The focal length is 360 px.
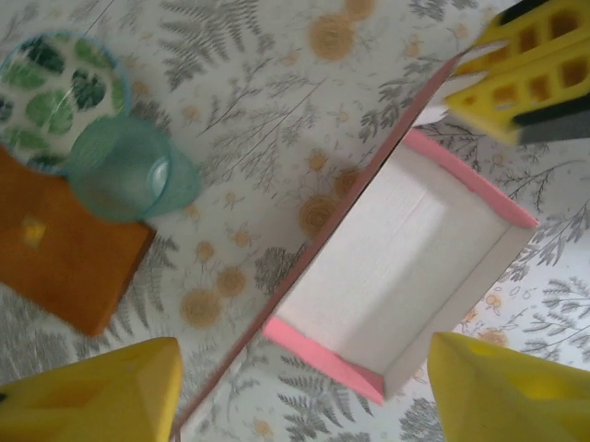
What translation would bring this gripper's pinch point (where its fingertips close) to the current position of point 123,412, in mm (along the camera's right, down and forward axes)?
(-35, 1, -27)

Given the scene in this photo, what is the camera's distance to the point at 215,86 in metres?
0.351

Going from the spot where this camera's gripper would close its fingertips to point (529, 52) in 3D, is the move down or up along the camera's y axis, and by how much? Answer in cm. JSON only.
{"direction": "up", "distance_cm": 10.0}

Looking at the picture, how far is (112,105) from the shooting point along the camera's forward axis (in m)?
0.350

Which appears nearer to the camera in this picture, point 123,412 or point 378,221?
point 123,412

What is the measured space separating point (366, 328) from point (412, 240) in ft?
0.298

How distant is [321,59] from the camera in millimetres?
344

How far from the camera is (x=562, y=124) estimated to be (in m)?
0.139

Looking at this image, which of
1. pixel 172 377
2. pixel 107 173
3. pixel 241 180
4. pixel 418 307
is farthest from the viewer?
pixel 241 180

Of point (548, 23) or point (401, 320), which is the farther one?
point (401, 320)

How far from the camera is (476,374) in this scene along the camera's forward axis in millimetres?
69

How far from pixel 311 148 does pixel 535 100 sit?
0.724 feet

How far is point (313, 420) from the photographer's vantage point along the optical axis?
0.344 metres

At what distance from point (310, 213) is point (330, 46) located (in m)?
0.161

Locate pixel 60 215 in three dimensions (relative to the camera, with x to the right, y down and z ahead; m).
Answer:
(-0.228, -0.005, 0.342)

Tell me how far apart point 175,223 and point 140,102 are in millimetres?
126

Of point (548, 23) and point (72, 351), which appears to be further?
point (72, 351)

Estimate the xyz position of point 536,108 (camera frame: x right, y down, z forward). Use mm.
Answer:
(93, -44, 138)

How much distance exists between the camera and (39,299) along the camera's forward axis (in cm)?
34.5

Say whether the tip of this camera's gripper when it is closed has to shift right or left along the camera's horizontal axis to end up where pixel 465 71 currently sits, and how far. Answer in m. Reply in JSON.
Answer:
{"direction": "right", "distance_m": 0.072}

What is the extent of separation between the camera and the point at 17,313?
0.366 metres

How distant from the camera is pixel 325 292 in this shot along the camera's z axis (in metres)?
0.327

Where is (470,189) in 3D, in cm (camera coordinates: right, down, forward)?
(14.9, -2.8, 31.0)

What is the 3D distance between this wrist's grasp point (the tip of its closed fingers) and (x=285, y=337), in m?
0.231

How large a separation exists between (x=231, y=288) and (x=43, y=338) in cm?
20.4

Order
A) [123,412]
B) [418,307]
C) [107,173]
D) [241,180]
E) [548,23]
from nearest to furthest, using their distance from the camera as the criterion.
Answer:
[123,412] < [548,23] < [107,173] < [418,307] < [241,180]

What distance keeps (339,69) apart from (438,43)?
3.75 inches
